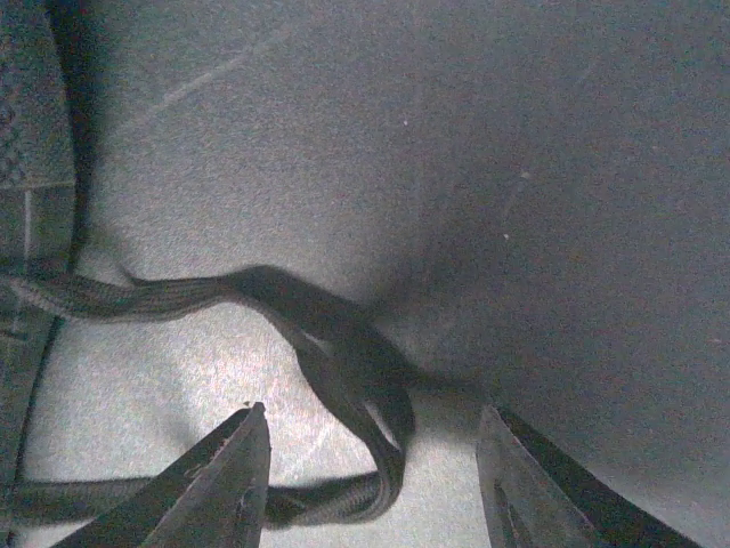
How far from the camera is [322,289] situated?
0.106 meters

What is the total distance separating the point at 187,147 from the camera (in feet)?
0.346

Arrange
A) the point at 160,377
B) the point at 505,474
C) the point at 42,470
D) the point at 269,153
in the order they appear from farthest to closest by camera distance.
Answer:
the point at 42,470 > the point at 160,377 > the point at 269,153 > the point at 505,474

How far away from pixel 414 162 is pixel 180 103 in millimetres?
57

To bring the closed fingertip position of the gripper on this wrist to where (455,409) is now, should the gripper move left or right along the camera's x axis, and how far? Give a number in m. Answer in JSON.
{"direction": "right", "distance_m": 0.020}

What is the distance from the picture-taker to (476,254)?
95mm

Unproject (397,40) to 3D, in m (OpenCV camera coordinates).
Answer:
(0.007, -0.047, 0.089)

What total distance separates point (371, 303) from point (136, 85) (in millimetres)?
76

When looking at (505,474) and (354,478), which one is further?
(354,478)

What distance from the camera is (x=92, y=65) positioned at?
10.7 centimetres

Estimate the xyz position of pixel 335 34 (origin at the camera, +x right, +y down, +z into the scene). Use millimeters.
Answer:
(-5, -50, 92)

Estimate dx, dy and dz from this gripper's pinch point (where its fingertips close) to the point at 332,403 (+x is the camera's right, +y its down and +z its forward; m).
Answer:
(-0.010, -0.001, 0.016)

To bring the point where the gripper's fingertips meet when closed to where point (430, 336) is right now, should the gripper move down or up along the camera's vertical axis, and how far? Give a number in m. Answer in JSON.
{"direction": "up", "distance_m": 0.019}

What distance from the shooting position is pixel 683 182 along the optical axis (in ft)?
0.271

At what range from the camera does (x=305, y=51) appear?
9.4 cm

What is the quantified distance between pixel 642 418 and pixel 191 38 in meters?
0.129

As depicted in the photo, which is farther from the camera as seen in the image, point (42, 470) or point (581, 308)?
point (42, 470)

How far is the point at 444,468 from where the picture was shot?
0.357ft

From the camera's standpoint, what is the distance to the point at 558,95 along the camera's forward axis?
84mm

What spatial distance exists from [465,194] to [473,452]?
6.1cm

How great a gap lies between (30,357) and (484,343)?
12.3cm

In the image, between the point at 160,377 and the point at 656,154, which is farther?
the point at 160,377

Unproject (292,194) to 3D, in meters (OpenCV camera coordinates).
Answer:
(-0.015, -0.018, 0.102)

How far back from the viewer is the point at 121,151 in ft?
0.361

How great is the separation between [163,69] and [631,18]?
0.318ft

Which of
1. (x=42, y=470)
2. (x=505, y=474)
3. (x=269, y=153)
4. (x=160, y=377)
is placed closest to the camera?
(x=505, y=474)

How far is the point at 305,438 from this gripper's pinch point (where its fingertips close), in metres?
0.029
